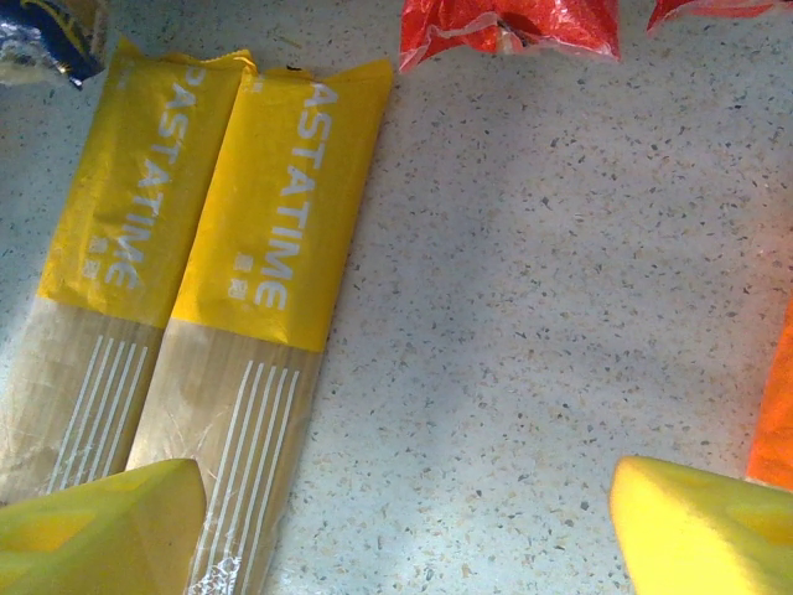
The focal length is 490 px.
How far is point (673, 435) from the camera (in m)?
0.214
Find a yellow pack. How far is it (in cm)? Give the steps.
Position in the image: (265, 267)
Edge pixels: (247, 335), (311, 81)
Span in pixels = √((311 - 247)² + (335 - 81)²) = 262 px
Real span ≈ 12.8 cm
Depth = focal length · real span / span in pixels = 490 · 12.8 / 262 = 23.9 cm
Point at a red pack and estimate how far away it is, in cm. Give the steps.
Position in the image: (436, 25)
Edge pixels: (402, 35), (617, 35)
Span in pixels = 617 - 402 = 215 px
Real span ≈ 7.7 cm
Depth = focal length · real span / span in pixels = 490 · 7.7 / 215 = 17.5 cm
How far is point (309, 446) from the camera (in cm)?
24.1
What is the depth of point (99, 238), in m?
0.251
